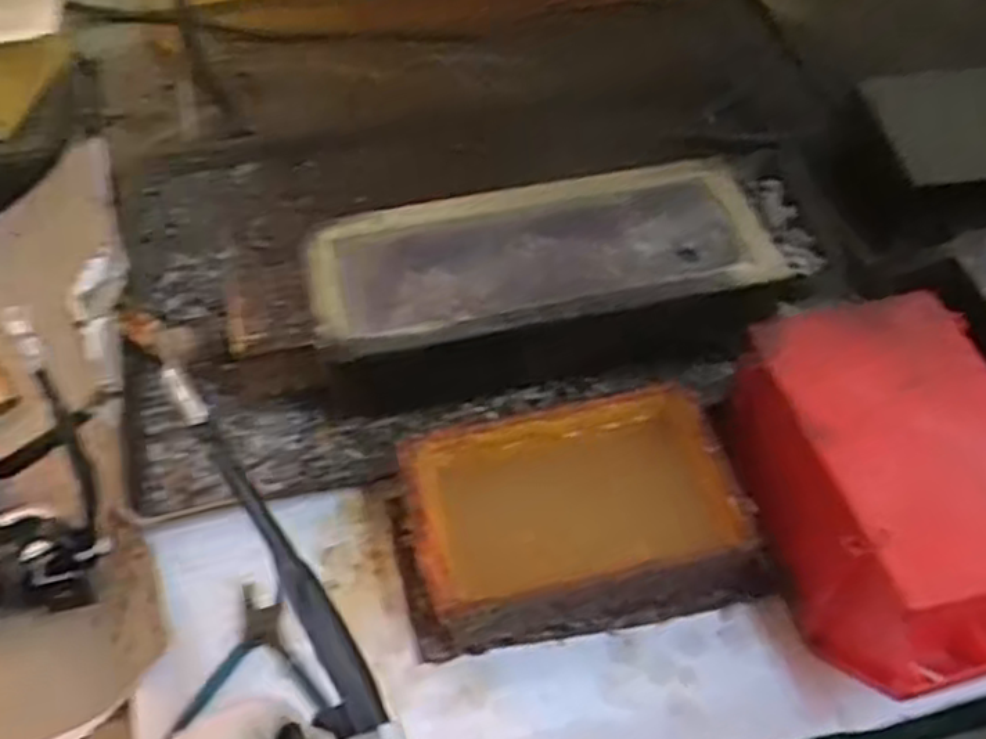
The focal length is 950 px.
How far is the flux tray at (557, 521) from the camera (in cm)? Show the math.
Edge pixels: (398, 563), (744, 492)
Real size ≈ 22.9 cm
Size in the image = √((744 − 398)² + (563 − 492)²) = 353 px
Depth = focal length × real size / size in the image = 950 × 22.9 / 353 = 61.6 cm
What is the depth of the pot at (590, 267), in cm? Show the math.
Edge pixels: (316, 333), (813, 244)
Real size ≈ 38.9 cm
Size in the image = √((813 − 316)² + (333 − 244)²) = 505 px
Depth = focal length × real size / size in the image = 950 × 38.9 / 505 = 73.2 cm
